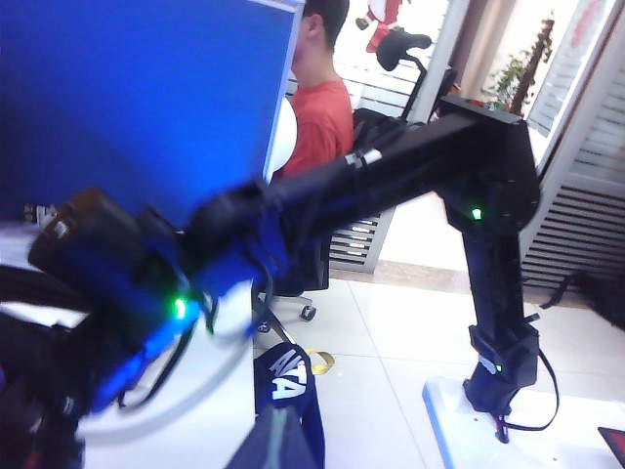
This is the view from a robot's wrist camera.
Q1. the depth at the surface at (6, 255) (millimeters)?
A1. I'd estimate 601 millimeters.

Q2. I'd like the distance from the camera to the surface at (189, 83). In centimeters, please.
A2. I'd say 69.3 centimeters.

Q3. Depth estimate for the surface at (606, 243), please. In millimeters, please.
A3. Depth: 2903 millimeters.

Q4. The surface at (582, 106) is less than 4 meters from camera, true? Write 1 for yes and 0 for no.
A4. 1

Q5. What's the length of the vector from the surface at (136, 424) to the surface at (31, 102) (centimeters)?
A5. Roughly 50.4 centimeters.

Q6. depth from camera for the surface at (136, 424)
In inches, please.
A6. It's about 19.1 inches away.

